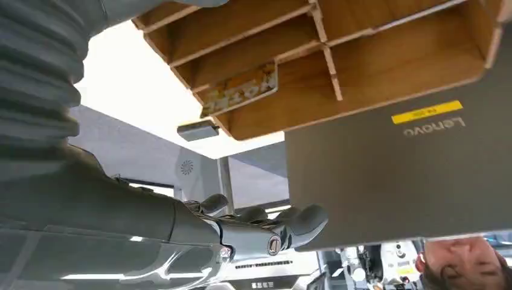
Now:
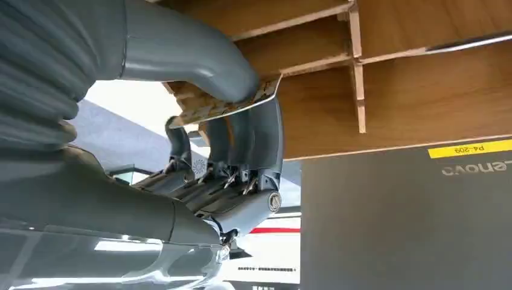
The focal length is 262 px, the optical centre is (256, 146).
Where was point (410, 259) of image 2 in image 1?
[384, 207]
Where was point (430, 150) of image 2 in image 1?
[393, 117]
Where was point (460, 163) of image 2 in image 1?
[418, 124]
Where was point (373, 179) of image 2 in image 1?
[348, 147]
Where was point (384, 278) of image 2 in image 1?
[363, 225]
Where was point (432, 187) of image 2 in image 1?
[397, 147]
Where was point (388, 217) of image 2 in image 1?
[363, 176]
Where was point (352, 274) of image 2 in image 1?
[338, 227]
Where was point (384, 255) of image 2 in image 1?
[362, 207]
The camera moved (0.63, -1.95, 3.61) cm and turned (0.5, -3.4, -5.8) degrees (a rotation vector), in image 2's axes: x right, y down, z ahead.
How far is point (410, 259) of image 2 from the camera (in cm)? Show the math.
In image 1: (384, 207)
Lens distortion: small
Corrected for the turn = (384, 207) rotated by (-0.5, 3.4, 5.8) degrees = (397, 225)
Disparity in y = 225 - 259 = -34 px
Pixels from centre = 225 - 146 = 79 px
Depth = (focal length * move down - pixels from centre * move ahead) / disparity = (262 * (-1.95) - 79 * 3.61) / (-34) = (-510.9 - 285.19) / (-34) = -796.09 / (-34) = 23.4 cm
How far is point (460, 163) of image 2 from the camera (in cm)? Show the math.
In image 1: (418, 124)
Lens distortion: small
Corrected for the turn = (418, 124) rotated by (-0.5, 3.4, 5.8) degrees = (442, 143)
Disparity in y = 143 - 163 = -20 px
Pixels from centre = 143 - 146 = -3 px
Depth = (focal length * move down - pixels from centre * move ahead) / disparity = (262 * (-1.95) - (-3) * 3.61) / (-20) = (-510.9 - (-10.83)) / (-20) = -500.07 / (-20) = 25.0 cm
